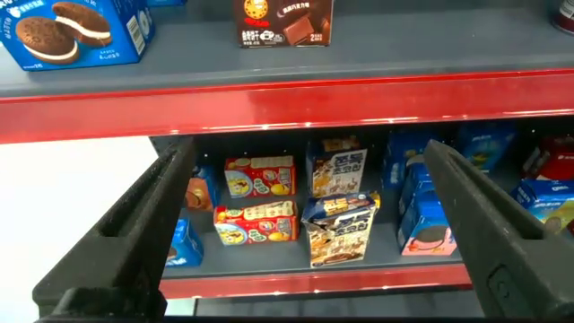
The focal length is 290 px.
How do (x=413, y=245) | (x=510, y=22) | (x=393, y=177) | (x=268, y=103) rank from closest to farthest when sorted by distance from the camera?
(x=268, y=103)
(x=510, y=22)
(x=413, y=245)
(x=393, y=177)

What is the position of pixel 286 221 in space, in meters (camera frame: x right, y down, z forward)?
(0.000, 0.105, 0.541)

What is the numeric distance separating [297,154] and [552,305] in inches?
24.83

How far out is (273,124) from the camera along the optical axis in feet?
0.862

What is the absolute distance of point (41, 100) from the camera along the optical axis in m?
0.251

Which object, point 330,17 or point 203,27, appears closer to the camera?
point 330,17

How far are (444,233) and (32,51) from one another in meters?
0.602

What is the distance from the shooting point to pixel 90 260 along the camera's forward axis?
0.071 metres

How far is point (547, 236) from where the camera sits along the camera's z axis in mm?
80

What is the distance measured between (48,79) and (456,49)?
1.258ft

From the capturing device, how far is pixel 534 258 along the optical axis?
0.241ft

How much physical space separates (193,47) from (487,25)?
0.313m

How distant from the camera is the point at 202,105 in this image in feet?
0.846

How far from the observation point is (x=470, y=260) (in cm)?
9.7

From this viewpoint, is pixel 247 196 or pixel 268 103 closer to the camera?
pixel 268 103

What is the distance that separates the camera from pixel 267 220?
535 millimetres

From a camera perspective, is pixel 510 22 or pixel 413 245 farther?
pixel 413 245

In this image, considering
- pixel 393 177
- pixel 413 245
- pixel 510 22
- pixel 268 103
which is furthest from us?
pixel 393 177

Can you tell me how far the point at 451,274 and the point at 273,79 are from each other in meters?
0.530

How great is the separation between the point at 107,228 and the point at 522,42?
37.4 cm

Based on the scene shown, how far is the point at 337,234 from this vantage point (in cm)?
48.0

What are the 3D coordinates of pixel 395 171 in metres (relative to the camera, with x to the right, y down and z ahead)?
(0.234, 0.016, 0.627)

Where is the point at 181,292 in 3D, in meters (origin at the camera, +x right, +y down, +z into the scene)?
(-0.204, 0.250, 0.565)
